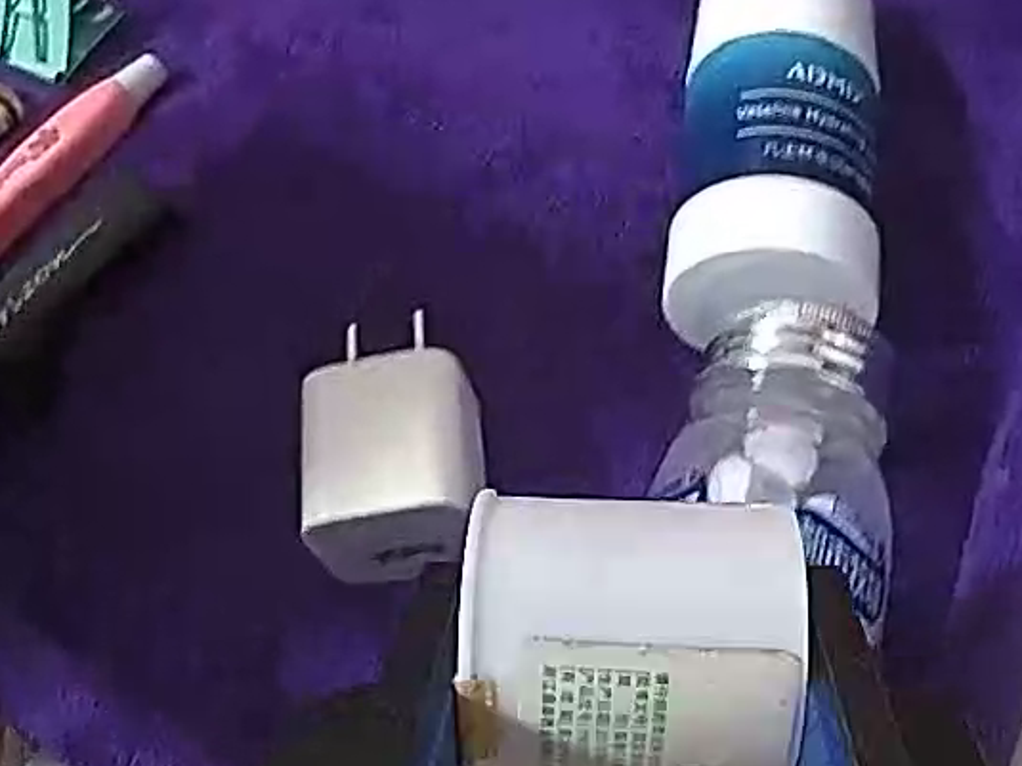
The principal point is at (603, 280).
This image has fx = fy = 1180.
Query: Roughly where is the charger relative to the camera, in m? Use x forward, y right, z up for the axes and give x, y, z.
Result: (0.179, -0.037, -0.020)
